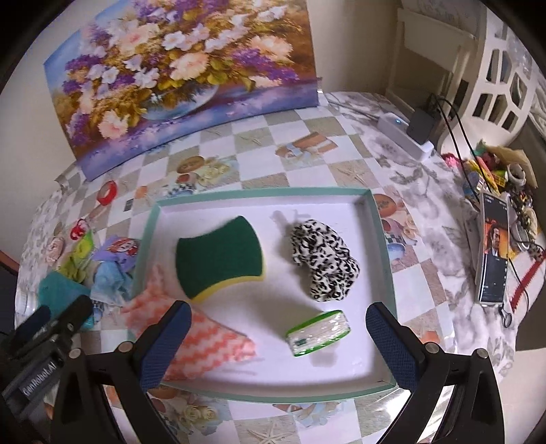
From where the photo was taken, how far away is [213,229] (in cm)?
26.3

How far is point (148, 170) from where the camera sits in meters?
0.335

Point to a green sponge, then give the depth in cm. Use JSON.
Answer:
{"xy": [220, 256], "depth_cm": 21.4}

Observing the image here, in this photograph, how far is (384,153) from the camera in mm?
305

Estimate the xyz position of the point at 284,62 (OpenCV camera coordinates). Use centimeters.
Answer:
(1.5, -34.0, 29.4)

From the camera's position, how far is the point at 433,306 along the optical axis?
19.6 centimetres

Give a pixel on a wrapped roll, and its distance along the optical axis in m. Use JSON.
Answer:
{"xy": [319, 333], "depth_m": 0.143}

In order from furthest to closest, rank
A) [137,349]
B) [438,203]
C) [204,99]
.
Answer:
[204,99] > [438,203] > [137,349]

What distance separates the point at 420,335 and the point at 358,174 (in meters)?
0.238

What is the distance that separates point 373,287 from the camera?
0.214 metres

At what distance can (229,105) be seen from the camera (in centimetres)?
34.3

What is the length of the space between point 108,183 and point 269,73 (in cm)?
39.0

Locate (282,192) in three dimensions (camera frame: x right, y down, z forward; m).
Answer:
(0.007, -0.059, 0.251)

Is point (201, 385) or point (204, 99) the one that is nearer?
point (201, 385)

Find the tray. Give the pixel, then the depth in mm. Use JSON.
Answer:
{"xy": [379, 240], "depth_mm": 218}

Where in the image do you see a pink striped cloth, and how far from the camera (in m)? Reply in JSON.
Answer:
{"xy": [205, 342], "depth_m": 0.175}

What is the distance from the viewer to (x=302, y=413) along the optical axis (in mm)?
164

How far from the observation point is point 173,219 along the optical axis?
0.275 m

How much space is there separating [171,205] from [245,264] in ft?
0.489

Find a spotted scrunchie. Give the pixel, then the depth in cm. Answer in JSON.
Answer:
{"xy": [324, 261], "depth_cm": 19.9}

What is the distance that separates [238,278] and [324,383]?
14.2cm

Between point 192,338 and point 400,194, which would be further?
point 400,194
